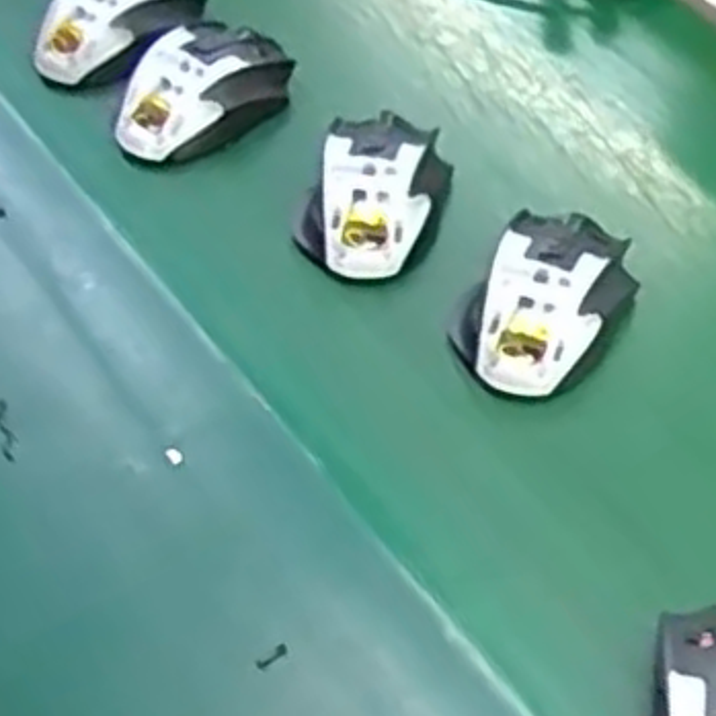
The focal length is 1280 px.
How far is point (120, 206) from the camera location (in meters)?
0.741

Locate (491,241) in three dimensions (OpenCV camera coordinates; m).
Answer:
(0.069, -0.060, 0.663)

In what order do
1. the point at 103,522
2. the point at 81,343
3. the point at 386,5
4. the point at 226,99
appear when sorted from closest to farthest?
the point at 103,522, the point at 81,343, the point at 226,99, the point at 386,5

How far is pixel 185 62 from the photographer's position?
0.740 m

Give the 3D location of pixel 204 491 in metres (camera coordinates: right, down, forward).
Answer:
(-0.071, 0.061, 0.585)

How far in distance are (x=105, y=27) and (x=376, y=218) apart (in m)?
0.234

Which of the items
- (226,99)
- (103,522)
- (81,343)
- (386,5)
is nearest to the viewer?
(103,522)

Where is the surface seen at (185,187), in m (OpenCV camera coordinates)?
(-0.100, -0.098, 0.740)

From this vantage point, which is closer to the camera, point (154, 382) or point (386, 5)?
point (154, 382)

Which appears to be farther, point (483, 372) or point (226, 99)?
point (226, 99)

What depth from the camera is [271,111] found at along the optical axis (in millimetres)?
755

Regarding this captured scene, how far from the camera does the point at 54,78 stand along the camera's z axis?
78.0cm

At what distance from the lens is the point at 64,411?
60.8 centimetres

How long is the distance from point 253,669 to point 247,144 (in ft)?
1.121

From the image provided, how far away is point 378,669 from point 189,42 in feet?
1.320

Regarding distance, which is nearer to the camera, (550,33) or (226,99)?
(226,99)

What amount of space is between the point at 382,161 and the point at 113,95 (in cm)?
18.7

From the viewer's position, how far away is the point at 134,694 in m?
0.513

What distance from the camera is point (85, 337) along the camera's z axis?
2.096 ft

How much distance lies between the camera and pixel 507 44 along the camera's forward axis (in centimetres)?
81.3

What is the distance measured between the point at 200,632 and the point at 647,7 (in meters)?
0.552

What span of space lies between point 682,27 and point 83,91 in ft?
1.297

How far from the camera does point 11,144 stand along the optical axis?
2.471 ft
